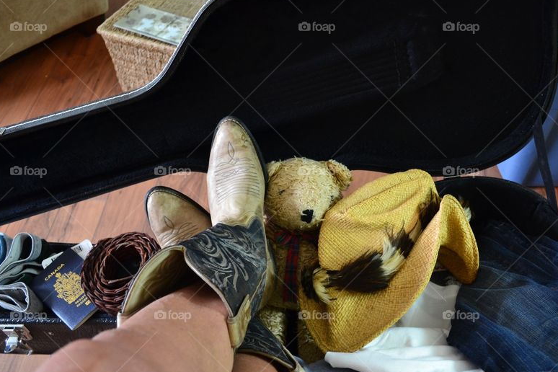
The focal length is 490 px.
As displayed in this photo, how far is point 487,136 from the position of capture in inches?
33.3

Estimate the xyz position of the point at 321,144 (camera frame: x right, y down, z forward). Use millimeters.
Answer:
(77, -75, 879)

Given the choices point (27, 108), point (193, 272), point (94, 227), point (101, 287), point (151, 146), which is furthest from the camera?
point (27, 108)

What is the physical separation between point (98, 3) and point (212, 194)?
1052 mm

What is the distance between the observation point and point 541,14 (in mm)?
685

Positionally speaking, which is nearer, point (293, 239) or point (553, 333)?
point (553, 333)

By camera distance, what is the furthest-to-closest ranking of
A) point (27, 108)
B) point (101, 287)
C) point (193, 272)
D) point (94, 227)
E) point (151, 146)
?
point (27, 108) → point (94, 227) → point (151, 146) → point (101, 287) → point (193, 272)

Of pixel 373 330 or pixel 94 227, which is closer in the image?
pixel 373 330

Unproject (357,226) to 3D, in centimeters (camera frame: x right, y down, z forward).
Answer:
(11, 6, 69)

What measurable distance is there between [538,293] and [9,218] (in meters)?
0.87

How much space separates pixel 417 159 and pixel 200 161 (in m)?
0.39

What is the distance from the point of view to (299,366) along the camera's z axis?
551 millimetres

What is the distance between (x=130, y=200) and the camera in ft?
3.98

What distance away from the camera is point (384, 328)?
2.10ft

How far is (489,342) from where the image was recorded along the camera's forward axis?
24.0 inches

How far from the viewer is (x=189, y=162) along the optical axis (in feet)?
2.85

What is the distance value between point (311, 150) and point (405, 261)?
0.29 m

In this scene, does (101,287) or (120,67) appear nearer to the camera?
(101,287)

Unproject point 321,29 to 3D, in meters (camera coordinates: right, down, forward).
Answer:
(0.07, -0.24, 0.75)

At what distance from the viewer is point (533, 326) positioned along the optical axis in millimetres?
606

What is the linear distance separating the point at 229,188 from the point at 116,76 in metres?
0.90

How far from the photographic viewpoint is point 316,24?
741 millimetres

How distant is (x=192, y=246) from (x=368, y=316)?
0.29 meters
